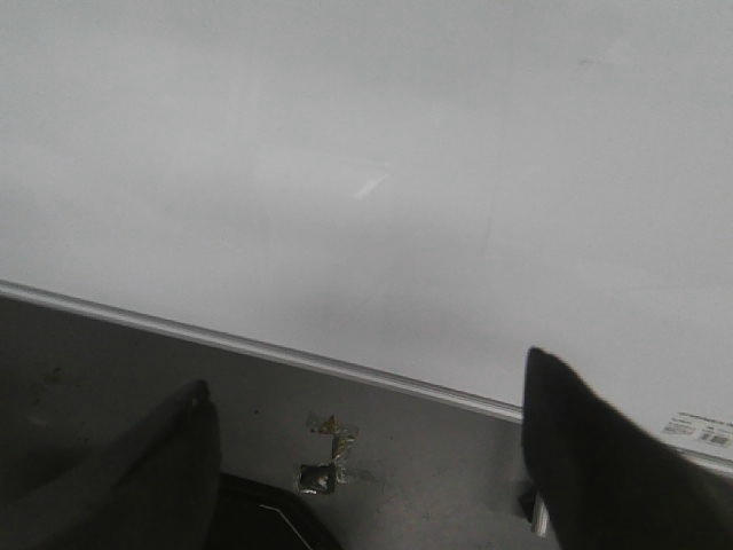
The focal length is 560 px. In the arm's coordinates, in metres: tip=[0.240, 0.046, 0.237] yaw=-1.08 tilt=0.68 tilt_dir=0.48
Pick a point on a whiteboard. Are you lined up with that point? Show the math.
Whiteboard: pixel (367, 149)
Where the gripper would land if it went straight down: (371, 446)
Error right in the image ≈ 0.000 m
Error up in the image ≈ 0.140 m
Image right, in the arm's axes = (cos(yaw), sin(yaw)) = (cos(-1.08), sin(-1.08)) = (0.471, -0.882)
Image up, in the arm's axes = (-sin(yaw), cos(yaw)) = (0.882, 0.471)
Move = error right · image right + error up · image up = 0.000 · (0.471, -0.882) + 0.140 · (0.882, 0.471) = (0.123, 0.066) m
New position = tip + move = (0.240, 0.046) + (0.123, 0.066) = (0.363, 0.112) m
Length of the move = √(0.123² + 0.066²) = 0.140 m
Lined up (within 0.02 m)? 0.140 ≥ 0.02, so no
